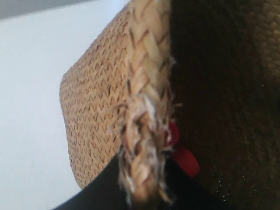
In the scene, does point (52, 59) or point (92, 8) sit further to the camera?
point (92, 8)

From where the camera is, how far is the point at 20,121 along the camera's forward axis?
453 mm

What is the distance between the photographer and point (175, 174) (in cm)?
8.0

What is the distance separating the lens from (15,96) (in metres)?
0.49

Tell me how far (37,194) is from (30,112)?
0.17 metres

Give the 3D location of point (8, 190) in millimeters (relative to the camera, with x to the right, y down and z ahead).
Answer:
(-223, 162, 371)

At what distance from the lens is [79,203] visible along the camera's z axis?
61mm

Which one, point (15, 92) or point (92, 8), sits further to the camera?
point (92, 8)

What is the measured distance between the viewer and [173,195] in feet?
0.21

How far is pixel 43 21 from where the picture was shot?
2.218ft

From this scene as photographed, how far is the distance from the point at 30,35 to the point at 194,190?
67.3cm

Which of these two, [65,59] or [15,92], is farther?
[65,59]

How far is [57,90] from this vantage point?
52.4 centimetres

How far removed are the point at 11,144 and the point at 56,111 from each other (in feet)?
0.35

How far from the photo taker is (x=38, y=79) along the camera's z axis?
20.89 inches

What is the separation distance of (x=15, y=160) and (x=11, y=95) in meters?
0.16

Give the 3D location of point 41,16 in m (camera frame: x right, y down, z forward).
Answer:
(-0.310, -0.250, 0.689)
